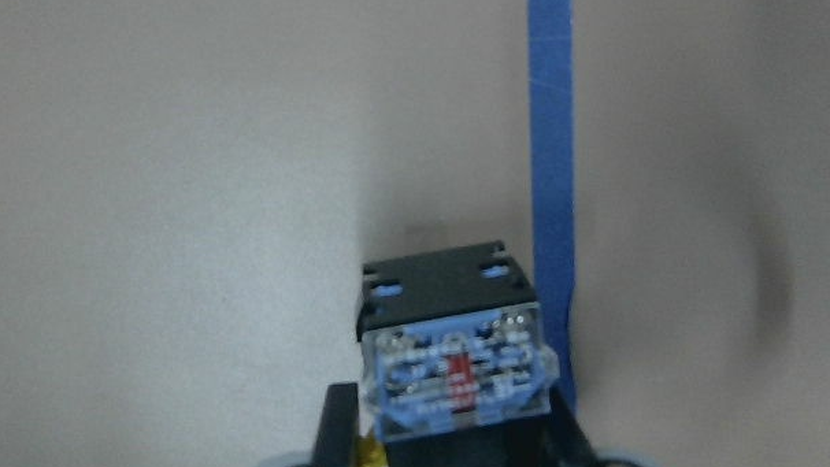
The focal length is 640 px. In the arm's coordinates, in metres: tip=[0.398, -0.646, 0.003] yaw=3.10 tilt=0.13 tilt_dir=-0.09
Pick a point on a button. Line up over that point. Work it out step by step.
Button: pixel (458, 375)
Where the gripper would land: (441, 421)
Gap right in the image ≈ 0.006 m
Gap up in the image ≈ 0.026 m
Image right, in the arm's axes = (cos(yaw), sin(yaw)) = (cos(3.10), sin(3.10)) = (-0.999, 0.042)
Image up, in the arm's axes = (-sin(yaw), cos(yaw)) = (-0.042, -0.999)
Move = gap right × image right + gap up × image up = 0.006 × (-0.999, 0.042) + 0.026 × (-0.042, -0.999) = (-0.007, -0.026) m
Target = tip + move = (0.398, -0.646) + (-0.007, -0.026) = (0.391, -0.672) m
Length of the move = √((-0.007)² + (-0.026)²) = 0.027 m
Lined up before moving (within 0.02 m)? 0.027 ≥ 0.02, so no
